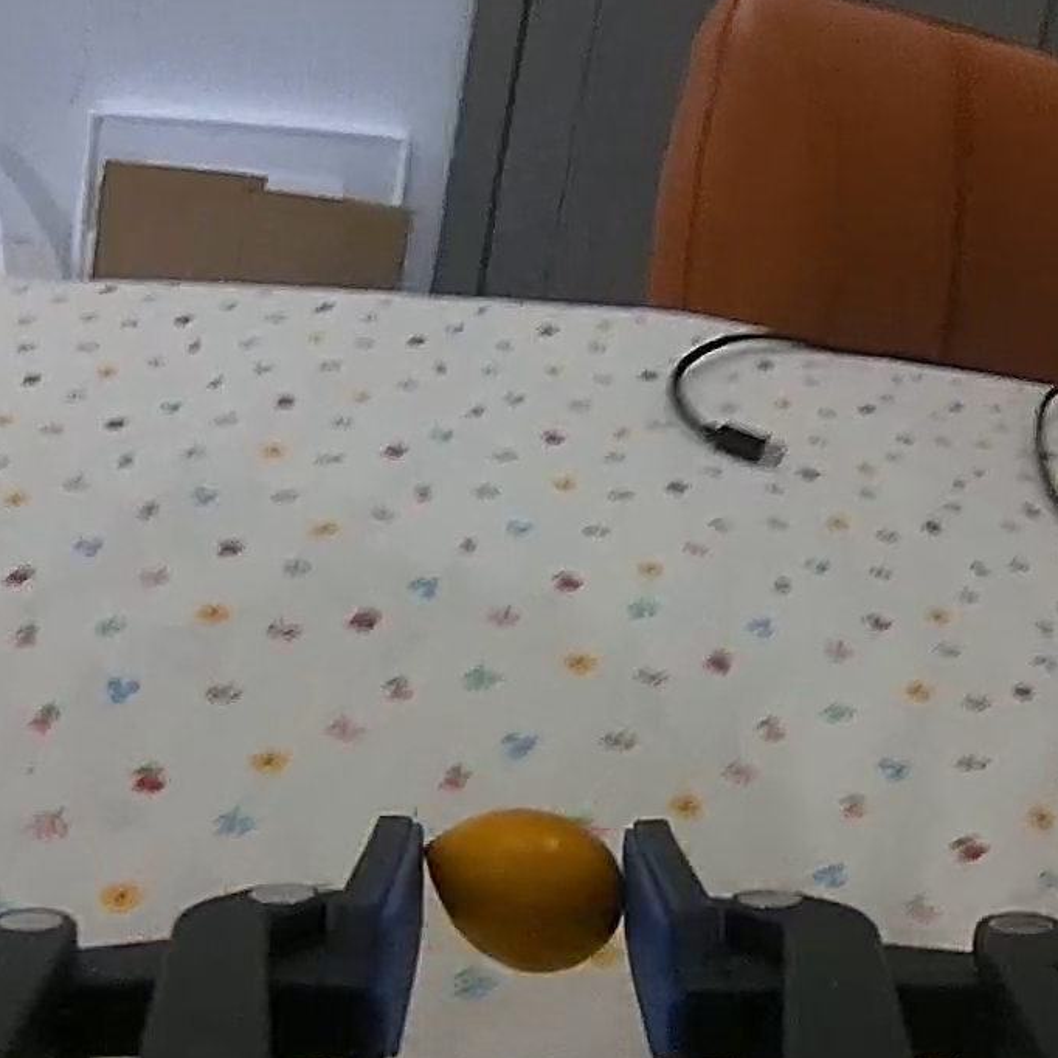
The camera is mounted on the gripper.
Question: How wide does the hand have to open to take the small round yellow-brown fruit located at (528, 885) (m)?
Answer: 0.02m

Question: The small round yellow-brown fruit located at (528, 885) — depth (m)?
Answer: 0.14m

